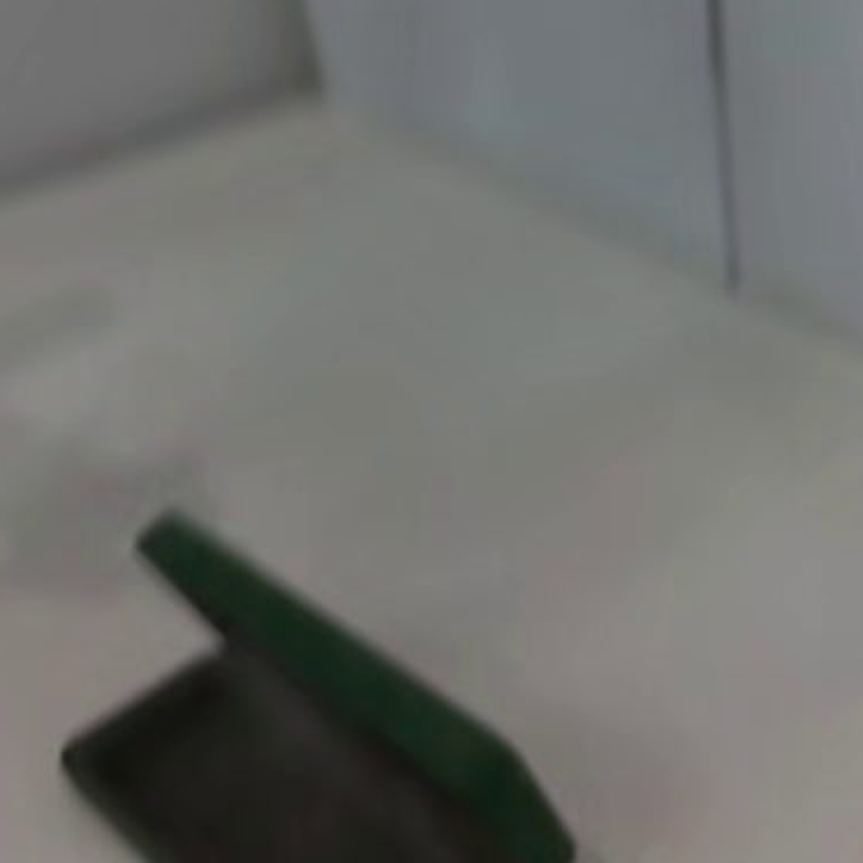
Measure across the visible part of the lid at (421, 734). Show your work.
Real size ≈ 16.1 cm
Opposite edges: (162, 521), (573, 859)
Size in pixels = √((573 − 162)² + (859 − 521)²) = 532 px
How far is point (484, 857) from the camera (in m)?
0.38
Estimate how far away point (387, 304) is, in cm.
72.1
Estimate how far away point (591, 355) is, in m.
0.66
